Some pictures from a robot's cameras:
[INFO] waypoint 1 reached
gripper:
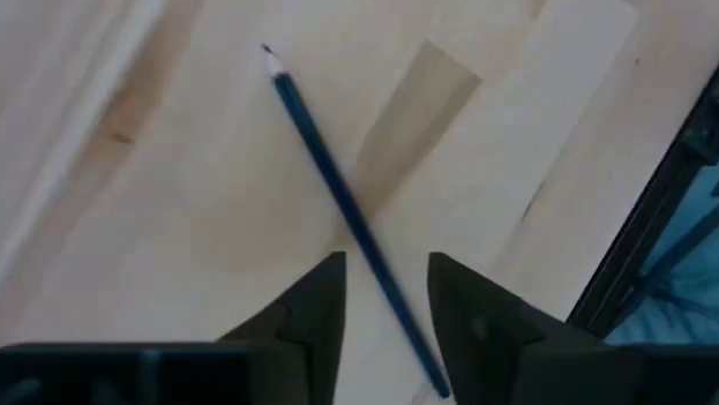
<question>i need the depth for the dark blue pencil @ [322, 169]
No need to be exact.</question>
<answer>It's 158 millimetres away.</answer>
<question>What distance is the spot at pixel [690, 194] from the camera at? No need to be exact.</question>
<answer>Looks like 194 millimetres.</answer>
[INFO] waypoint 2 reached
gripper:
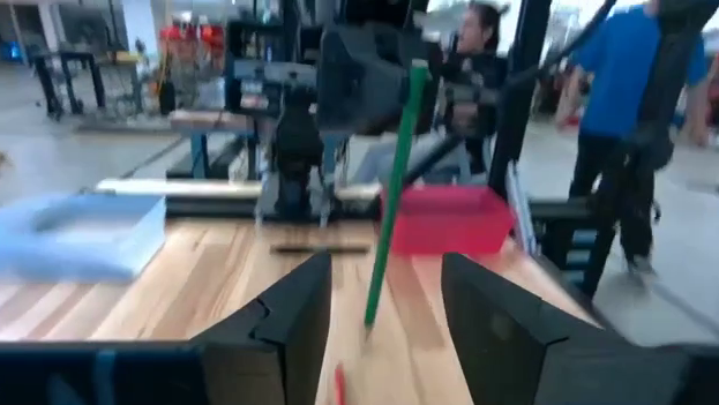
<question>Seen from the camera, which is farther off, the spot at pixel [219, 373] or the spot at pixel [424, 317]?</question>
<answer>That would be the spot at pixel [424, 317].</answer>
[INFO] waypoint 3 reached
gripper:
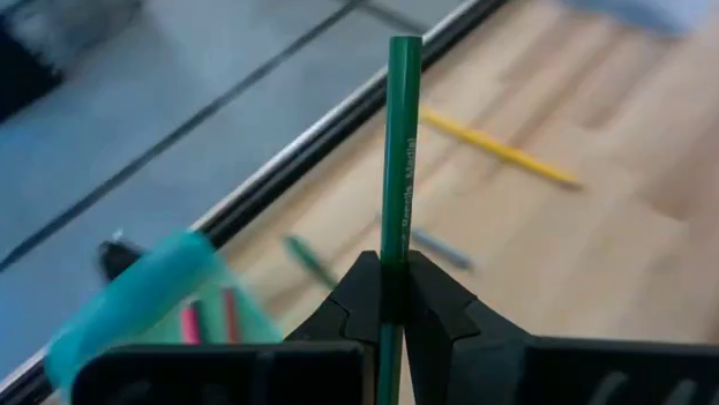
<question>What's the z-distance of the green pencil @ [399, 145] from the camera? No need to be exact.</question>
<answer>It's about 87 millimetres away.</answer>
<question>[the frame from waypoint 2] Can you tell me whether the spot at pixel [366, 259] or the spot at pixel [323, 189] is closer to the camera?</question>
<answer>The spot at pixel [366, 259] is nearer the lens.</answer>
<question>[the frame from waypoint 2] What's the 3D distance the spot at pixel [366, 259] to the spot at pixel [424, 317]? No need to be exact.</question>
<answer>It comes to 141 millimetres.</answer>
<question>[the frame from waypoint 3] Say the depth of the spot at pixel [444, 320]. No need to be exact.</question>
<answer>Close to 65 millimetres.</answer>
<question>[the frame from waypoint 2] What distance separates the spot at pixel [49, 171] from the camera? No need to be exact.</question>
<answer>The spot at pixel [49, 171] sits about 3052 millimetres away.</answer>
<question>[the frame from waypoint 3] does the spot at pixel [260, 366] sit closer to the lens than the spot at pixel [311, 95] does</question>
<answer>yep</answer>
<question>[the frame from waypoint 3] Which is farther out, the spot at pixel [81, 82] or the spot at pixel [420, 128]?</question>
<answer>The spot at pixel [81, 82] is the farther one.</answer>
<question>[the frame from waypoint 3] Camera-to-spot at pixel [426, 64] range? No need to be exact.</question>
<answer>Depth: 430 millimetres.</answer>
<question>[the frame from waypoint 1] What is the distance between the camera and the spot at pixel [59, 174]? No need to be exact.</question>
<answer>Looks like 143 millimetres.</answer>
